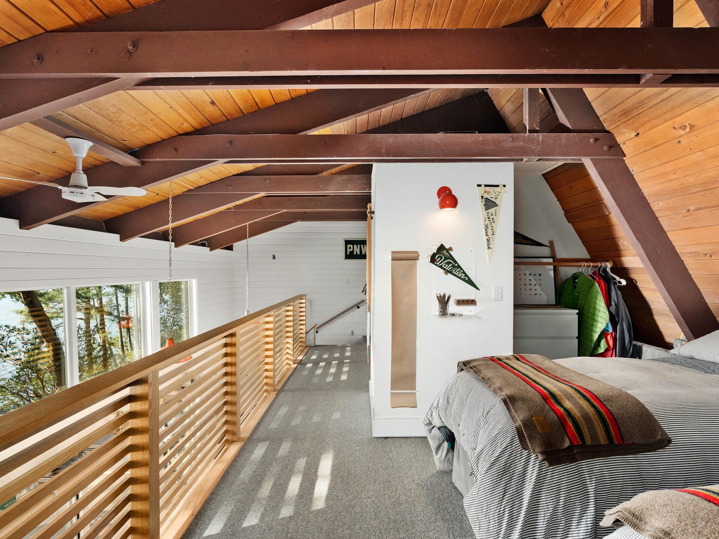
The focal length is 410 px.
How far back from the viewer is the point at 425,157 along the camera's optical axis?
9.89 feet

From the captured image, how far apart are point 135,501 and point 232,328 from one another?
1378 mm

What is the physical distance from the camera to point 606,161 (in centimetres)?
295

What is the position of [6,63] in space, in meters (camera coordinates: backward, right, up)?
(-1.61, -1.40, 0.82)

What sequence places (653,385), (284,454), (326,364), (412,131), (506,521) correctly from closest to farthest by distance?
(506,521)
(653,385)
(284,454)
(412,131)
(326,364)

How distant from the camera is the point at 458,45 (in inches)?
65.3

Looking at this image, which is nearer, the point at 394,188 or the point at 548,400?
the point at 548,400

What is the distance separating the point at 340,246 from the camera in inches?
308

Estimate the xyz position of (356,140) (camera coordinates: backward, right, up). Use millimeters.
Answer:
(-3006, -24, 953)

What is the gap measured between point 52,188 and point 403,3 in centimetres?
266

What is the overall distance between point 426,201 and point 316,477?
219 centimetres

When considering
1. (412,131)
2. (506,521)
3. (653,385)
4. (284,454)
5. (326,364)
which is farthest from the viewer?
(326,364)

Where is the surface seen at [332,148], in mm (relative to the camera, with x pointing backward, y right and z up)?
(-2947, -197, 882)

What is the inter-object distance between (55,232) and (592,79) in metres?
3.84

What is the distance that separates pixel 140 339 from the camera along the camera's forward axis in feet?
15.9

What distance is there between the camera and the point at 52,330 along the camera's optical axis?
3.36 metres

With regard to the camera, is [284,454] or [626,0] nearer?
[626,0]

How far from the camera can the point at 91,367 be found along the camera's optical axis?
3846 mm

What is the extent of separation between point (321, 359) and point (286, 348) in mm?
663

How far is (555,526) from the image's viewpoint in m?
1.62

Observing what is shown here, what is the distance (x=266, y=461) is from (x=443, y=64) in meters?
2.70

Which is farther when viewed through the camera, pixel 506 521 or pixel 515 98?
pixel 515 98

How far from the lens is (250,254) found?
7.82 m
